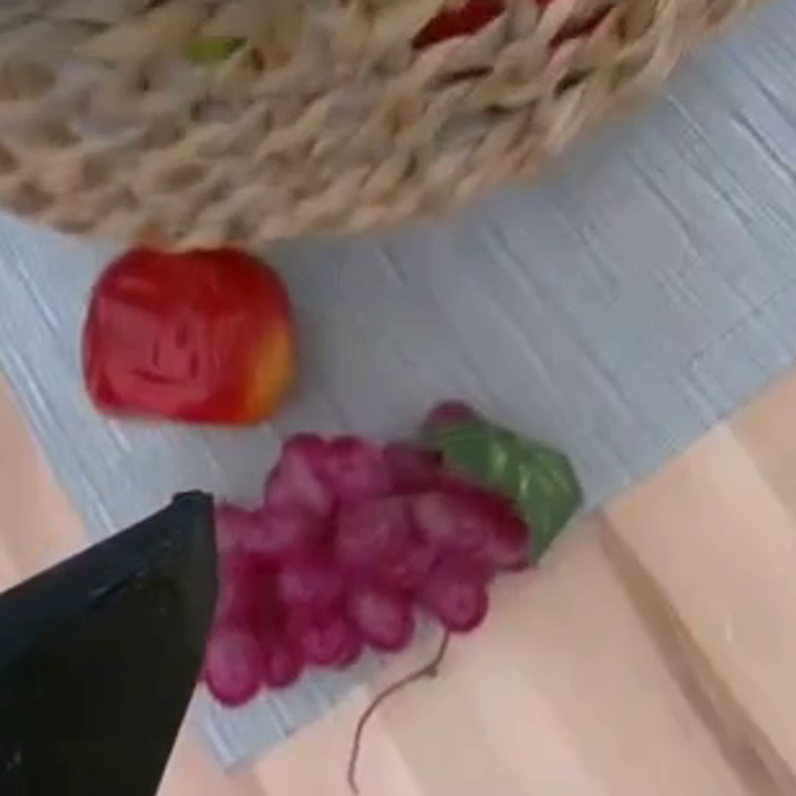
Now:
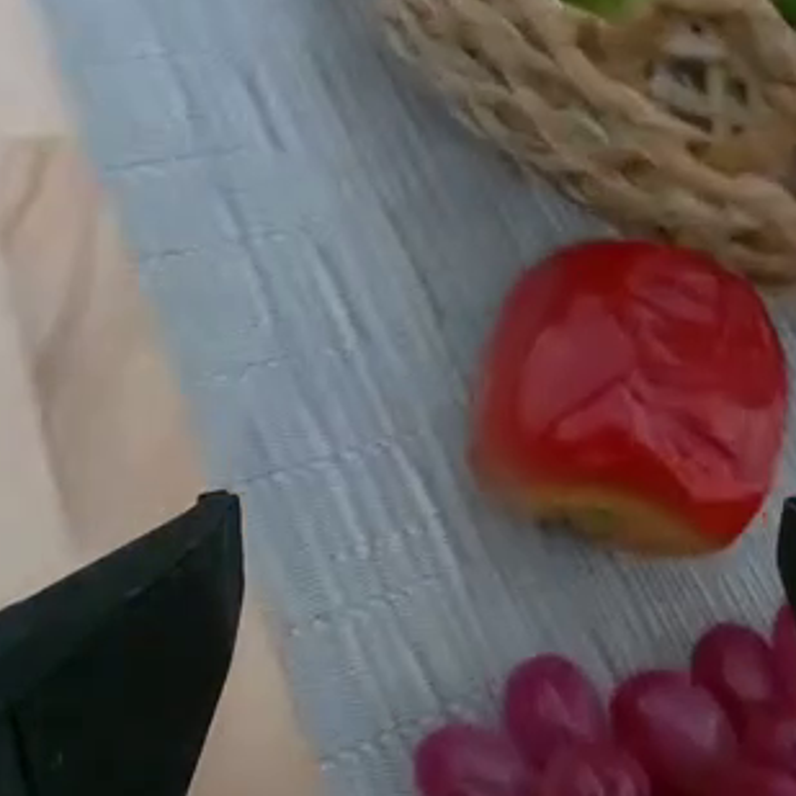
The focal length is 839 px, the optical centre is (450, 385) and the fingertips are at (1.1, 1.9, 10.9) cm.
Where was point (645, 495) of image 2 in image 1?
[152, 410]
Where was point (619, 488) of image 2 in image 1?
[139, 408]
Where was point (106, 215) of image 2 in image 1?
out of view
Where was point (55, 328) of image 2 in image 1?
out of view
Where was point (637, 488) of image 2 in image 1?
[144, 407]
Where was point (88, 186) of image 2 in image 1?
out of view
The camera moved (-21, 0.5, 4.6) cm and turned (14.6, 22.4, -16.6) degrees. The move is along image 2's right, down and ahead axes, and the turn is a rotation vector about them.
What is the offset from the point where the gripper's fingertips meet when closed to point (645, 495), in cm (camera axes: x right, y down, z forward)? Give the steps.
In image 1: (152, 410)
Lens distortion: small
Without the rotation = (152, 410) rotated by (-14.6, -22.4, 16.6) degrees = (-348, 494)
Parallax in x = -348 − 645 = -993 px
Pixels from centre = -348 − 450 = -798 px
Depth = (focal length × move right − pixels from centre × move ahead) ÷ parallax = (839 × (-21) − (-798) × 4.6) ÷ (-993) = (-17619 − (-3670.8)) ÷ (-993) = -13948.2 ÷ (-993) = 14.0 cm
Right of the camera = (x − centre x) × depth ÷ focal length = (645 − 450) × 14.0 ÷ 839 = 3.3 cm
Down from the camera = (y − centre y) × depth ÷ focal length = (495 − 385) × 14.0 ÷ 839 = 1.8 cm
Offset = (right, down, depth) − fingertips = (3.3, 1.8, 14.0) − (1.1, 1.9, 10.9) = (2.2, -0.1, 3.1) cm
Is that point where the fingertips would close? no
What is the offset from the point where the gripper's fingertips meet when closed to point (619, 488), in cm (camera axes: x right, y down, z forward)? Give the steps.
In image 1: (139, 408)
Lens distortion: small
Without the rotation = (139, 408) rotated by (-14.6, -22.4, 16.6) degrees = (-367, 487)
Parallax in x = -367 − 619 = -986 px
Pixels from centre = -367 − 450 = -817 px
Depth = (focal length × move right − pixels from centre × move ahead) ÷ parallax = (839 × (-21) − (-817) × 4.6) ÷ (-986) = (-17619 − (-3758.2)) ÷ (-986) = -13860.8 ÷ (-986) = 14.1 cm
Right of the camera = (x − centre x) × depth ÷ focal length = (619 − 450) × 14.1 ÷ 839 = 2.8 cm
Down from the camera = (y − centre y) × depth ÷ focal length = (488 − 385) × 14.1 ÷ 839 = 1.7 cm
Offset = (right, down, depth) − fingertips = (2.8, 1.7, 14.1) − (1.1, 1.9, 10.9) = (1.7, -0.2, 3.2) cm
Is that point where the fingertips would close? no
